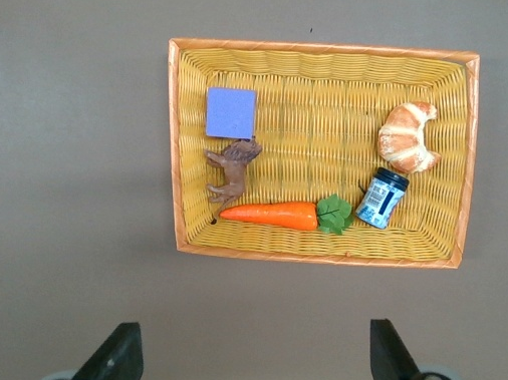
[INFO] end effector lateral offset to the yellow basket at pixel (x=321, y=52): Right by 2.4 in
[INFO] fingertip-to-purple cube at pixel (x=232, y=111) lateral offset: Left by 2.0 in
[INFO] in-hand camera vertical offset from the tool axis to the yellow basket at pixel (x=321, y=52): Up by 7.3 in
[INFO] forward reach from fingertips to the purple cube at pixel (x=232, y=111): 13.6 in
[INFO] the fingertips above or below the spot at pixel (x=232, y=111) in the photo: Below
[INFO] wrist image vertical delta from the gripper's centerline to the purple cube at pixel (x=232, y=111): Up by 4.5 in
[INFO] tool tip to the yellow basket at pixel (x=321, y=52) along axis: 13.4 in
